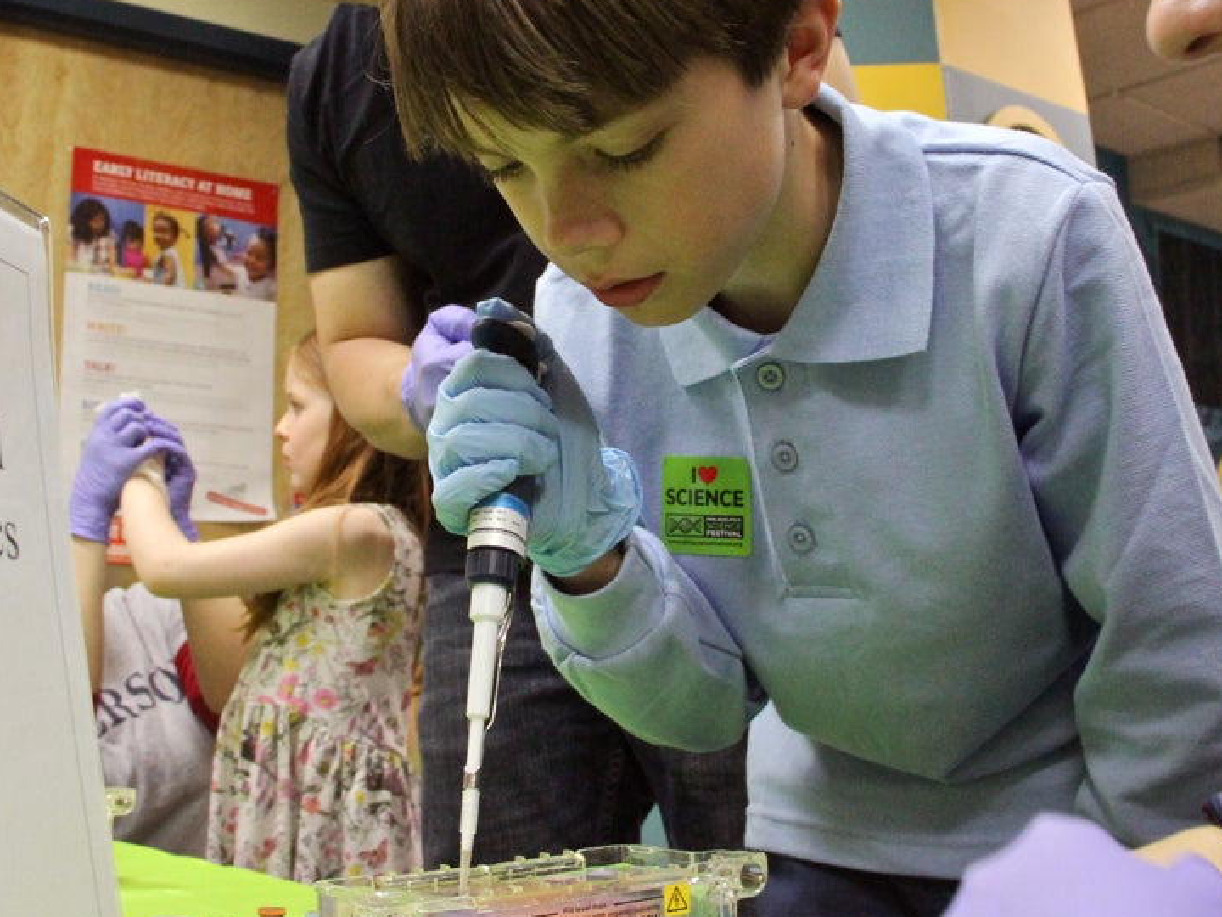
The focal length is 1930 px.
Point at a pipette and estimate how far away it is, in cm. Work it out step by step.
Position in the image: (491, 588)
Endpoints: (464, 890), (516, 323)
Apparent size = √((516 - 464)² + (890 - 323)²) = 569 px
True size ≈ 30.8 cm
Depth = focal length × true size / apparent size = 1930 × 30.8 / 569 = 104.5 cm
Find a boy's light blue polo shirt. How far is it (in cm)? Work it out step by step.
Position in the image: (932, 525)
Endpoints: (827, 90), (1005, 836)
Apparent size = √((1005 - 827)² + (836 - 90)²) = 767 px
True size ≈ 44.5 cm
Depth = focal length × true size / apparent size = 1930 × 44.5 / 767 = 112.0 cm
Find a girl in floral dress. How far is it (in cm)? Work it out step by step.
Position in the image: (311, 647)
Endpoints: (297, 345), (326, 875)
Apparent size = √((326 - 297)² + (875 - 345)²) = 531 px
True size ≈ 54.5 cm
Depth = focal length × true size / apparent size = 1930 × 54.5 / 531 = 198.1 cm
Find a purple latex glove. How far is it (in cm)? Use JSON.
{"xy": [1092, 895], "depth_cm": 75.4}
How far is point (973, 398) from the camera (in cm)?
110.6
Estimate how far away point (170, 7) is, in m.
2.54
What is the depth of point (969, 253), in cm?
112.7
